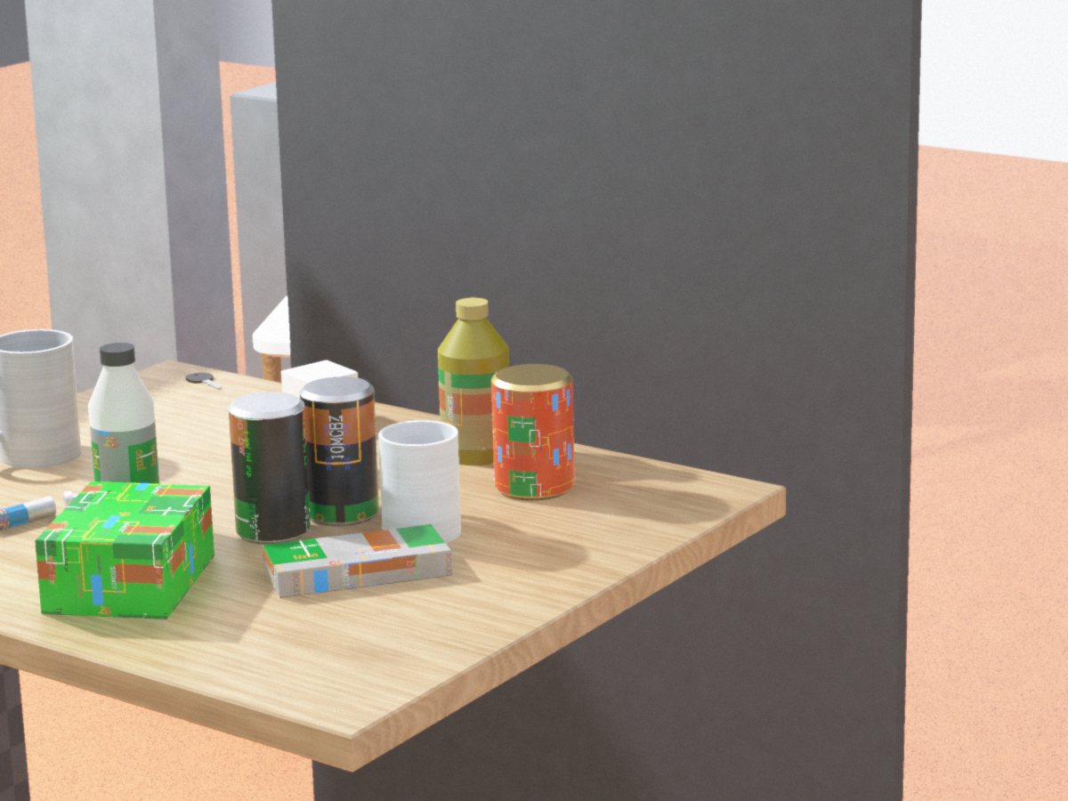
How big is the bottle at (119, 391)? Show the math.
Real span ≈ 12.3 cm
Edge pixels: (116, 342), (126, 482)
Span in pixels = √((126 - 116)² + (482 - 342)²) = 140 px
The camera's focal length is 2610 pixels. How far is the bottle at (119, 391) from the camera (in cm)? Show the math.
Depth = focal length · real span / span in pixels = 2610 · 12.3 / 140 = 229.3 cm
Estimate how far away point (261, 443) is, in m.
2.26
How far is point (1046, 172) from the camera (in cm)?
664.1
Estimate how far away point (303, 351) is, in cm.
300.0
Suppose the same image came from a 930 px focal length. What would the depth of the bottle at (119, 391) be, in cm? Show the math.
Depth = focal length · real span / span in pixels = 930 · 12.3 / 140 = 81.7 cm
